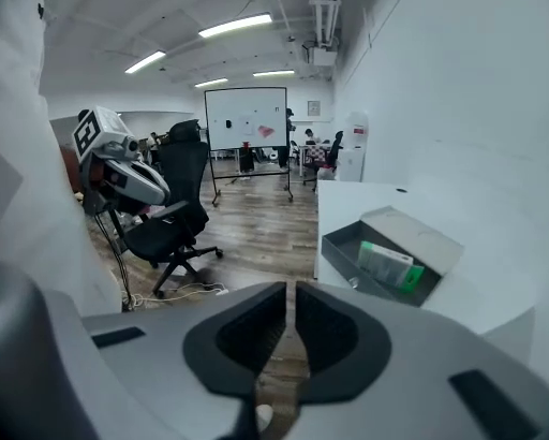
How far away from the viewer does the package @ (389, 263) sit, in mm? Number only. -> 256
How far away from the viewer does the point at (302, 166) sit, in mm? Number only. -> 3565
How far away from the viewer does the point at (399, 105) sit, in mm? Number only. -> 787
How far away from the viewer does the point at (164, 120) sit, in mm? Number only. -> 4414
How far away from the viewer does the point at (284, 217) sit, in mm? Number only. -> 2047
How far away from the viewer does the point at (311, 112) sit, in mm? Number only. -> 4638
